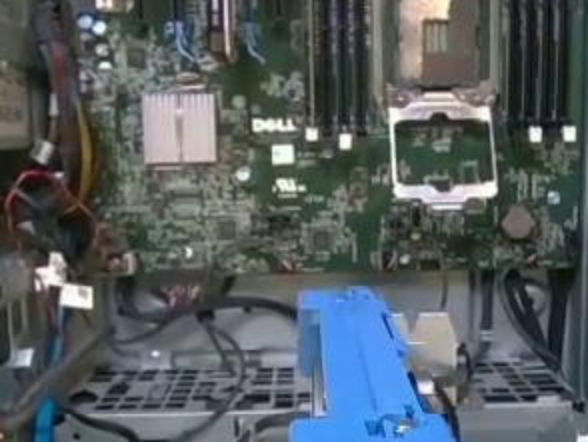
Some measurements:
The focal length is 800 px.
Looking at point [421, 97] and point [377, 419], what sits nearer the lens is point [377, 419].
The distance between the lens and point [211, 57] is 19.5 inches.
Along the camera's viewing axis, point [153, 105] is 19.3 inches out.
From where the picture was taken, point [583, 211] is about 19.9 inches away.
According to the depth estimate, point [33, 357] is 17.0 inches from the camera.
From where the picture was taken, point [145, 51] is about 19.4 inches away.
